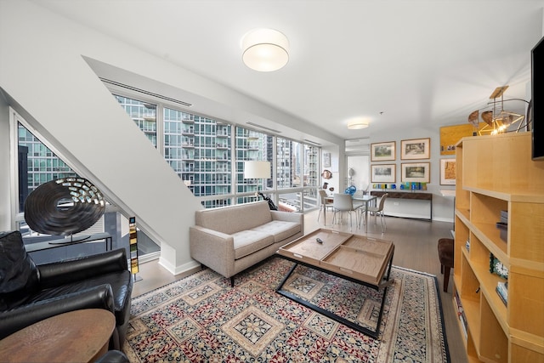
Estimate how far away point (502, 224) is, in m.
1.32
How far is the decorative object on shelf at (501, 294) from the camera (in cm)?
106.7
